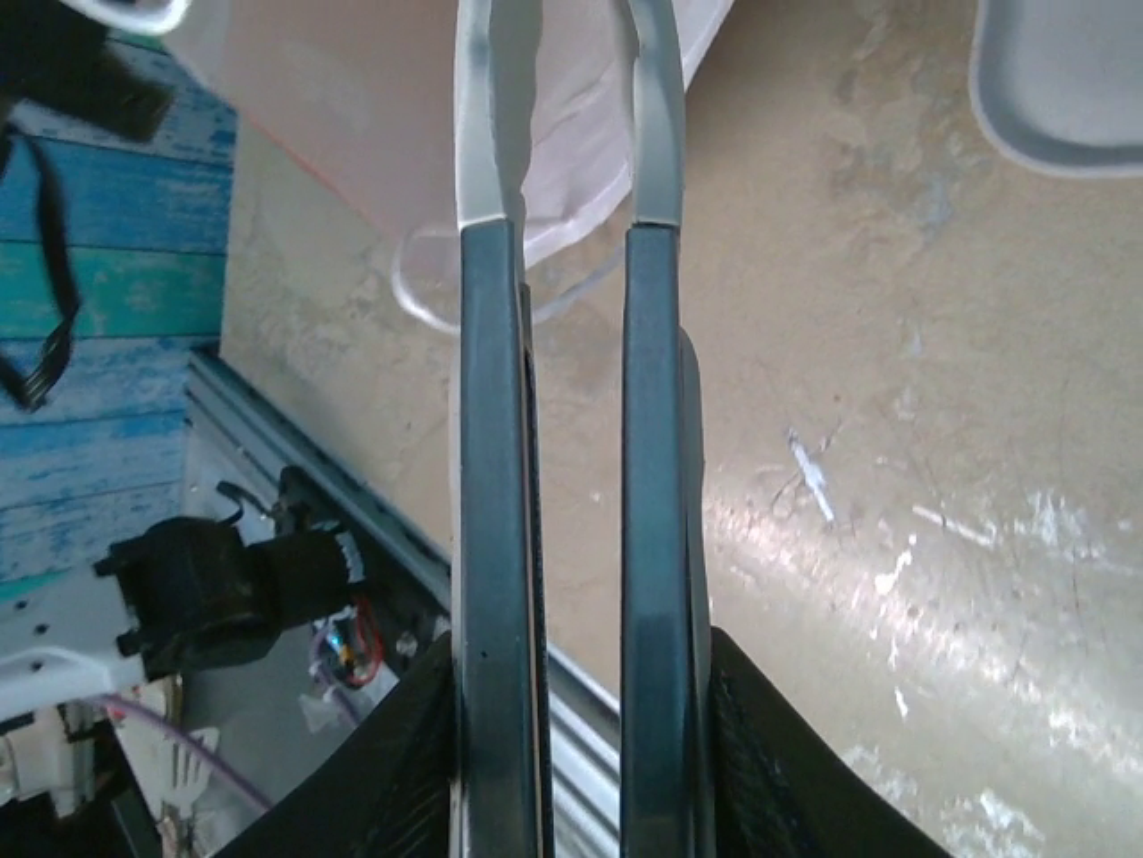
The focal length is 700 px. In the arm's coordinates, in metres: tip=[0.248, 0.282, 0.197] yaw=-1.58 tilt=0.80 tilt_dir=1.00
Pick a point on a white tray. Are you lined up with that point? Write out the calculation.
White tray: at (1072, 65)
Spot straight below the gripper: (953, 478)
Gap right in the image ~ 0.029 m
Gap up in the image ~ 0.124 m
Image right, in the arm's axes = (cos(yaw), sin(yaw)) = (cos(-1.58), sin(-1.58)) = (-0.009, -1.000)
Image up, in the arm's axes = (-sin(yaw), cos(yaw)) = (1.000, -0.009)
Move = gap right * image right + gap up * image up = 0.029 * (-0.009, -1.000) + 0.124 * (1.000, -0.009) = (0.124, -0.030) m
Target = tip + move = (0.248, 0.282) + (0.124, -0.030) = (0.372, 0.252) m
Distance to move = sqrt(0.124**2 + (-0.030)**2) = 0.128 m
Lined up (within 0.02 m)? 0.128 >= 0.02, so no
